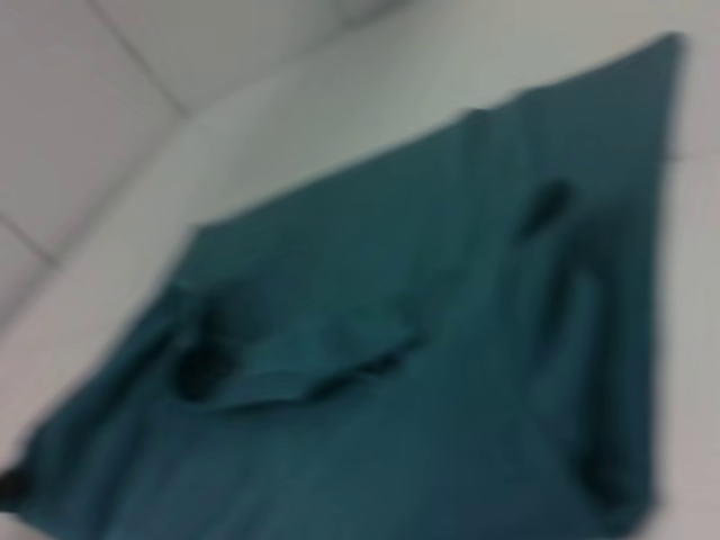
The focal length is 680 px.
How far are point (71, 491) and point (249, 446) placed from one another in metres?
0.16

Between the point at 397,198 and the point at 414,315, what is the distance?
0.18m

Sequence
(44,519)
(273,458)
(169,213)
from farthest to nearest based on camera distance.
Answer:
(169,213), (44,519), (273,458)

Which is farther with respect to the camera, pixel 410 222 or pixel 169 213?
pixel 169 213

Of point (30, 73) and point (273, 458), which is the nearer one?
point (273, 458)

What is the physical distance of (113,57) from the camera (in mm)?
1175

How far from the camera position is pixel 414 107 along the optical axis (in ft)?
2.48

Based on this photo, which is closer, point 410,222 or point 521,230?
point 521,230

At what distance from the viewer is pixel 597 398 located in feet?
1.04

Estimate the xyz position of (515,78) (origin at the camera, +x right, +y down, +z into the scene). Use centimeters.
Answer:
(14.3, -18.7, 65.8)

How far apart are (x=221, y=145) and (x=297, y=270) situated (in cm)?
58.0

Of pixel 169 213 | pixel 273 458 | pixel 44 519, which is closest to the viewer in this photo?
pixel 273 458

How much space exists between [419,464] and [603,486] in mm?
97

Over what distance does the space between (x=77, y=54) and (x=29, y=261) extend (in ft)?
1.16

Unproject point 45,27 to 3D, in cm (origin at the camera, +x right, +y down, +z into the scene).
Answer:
(-50.5, -38.7, 108.4)

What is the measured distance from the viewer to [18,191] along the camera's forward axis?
1.02 metres

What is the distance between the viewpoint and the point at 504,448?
32.5 cm

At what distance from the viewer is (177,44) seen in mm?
1199

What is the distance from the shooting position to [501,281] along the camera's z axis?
1.375 ft

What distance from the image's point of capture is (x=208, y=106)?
1287 millimetres

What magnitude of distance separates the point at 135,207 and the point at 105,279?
0.23 m

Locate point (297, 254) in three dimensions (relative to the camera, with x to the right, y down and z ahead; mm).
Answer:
(-63, -17, 628)

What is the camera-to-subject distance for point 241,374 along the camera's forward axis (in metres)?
0.52
